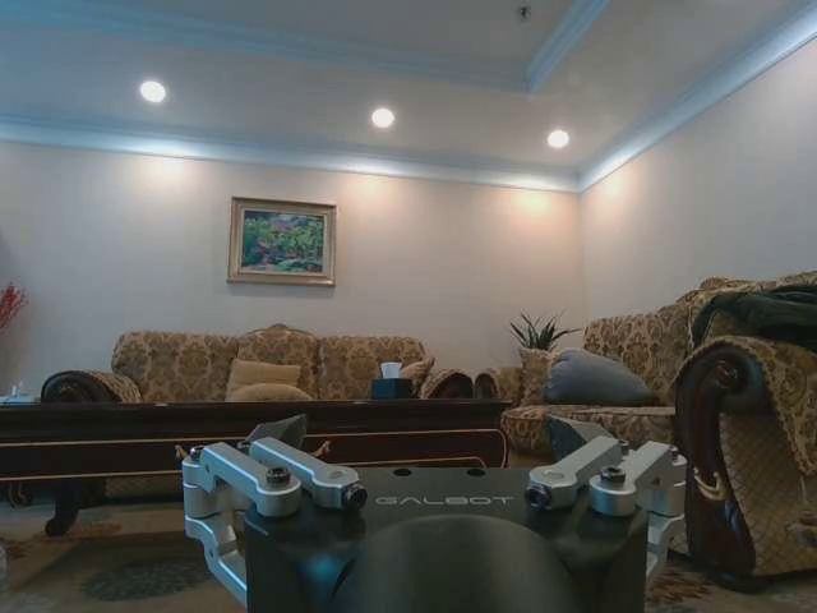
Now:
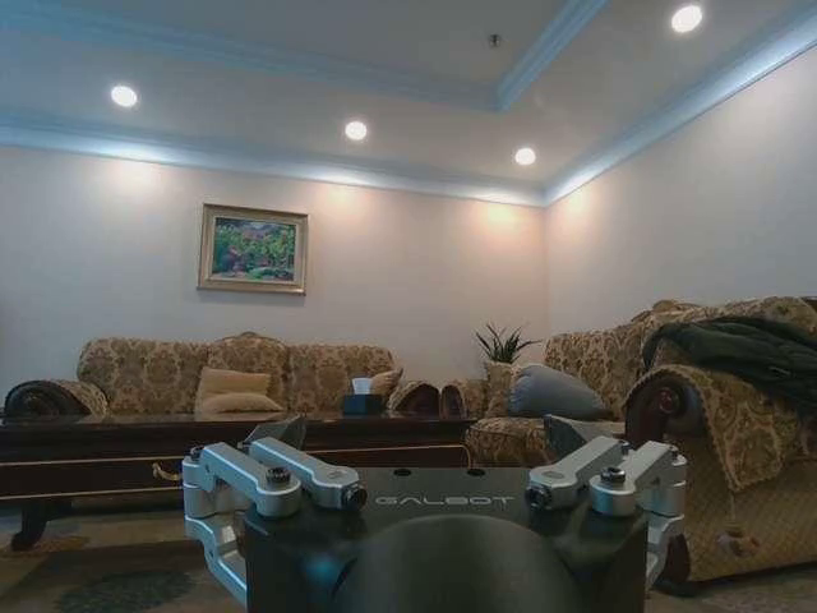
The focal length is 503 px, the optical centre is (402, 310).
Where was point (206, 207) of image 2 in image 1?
[234, 200]
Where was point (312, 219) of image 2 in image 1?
[340, 210]
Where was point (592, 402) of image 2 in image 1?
[636, 388]
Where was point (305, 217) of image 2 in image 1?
[333, 208]
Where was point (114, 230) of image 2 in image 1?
[146, 225]
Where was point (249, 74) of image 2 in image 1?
[274, 63]
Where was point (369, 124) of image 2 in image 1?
[396, 111]
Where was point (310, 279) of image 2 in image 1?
[339, 270]
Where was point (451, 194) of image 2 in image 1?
[481, 182]
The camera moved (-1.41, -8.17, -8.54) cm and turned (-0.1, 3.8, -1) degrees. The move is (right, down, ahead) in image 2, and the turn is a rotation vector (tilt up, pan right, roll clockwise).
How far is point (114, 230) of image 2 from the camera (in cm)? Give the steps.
Match in image 1: (146, 225)
Lens distortion: small
With the camera's turn undone = (146, 225) rotated by (0.1, -3.8, 1) degrees = (104, 216)
Disparity in y = 216 - 230 = -14 px
Pixels from centre = 216 - 310 = -94 px
Depth = (focal length * move down - pixels from centre * move ahead) / disparity = (503 * (-8.17) - (-94) * (-8.54)) / (-14) = (-4109.51 - 802.76) / (-14) = -4912.27 / (-14) = 350.9 cm
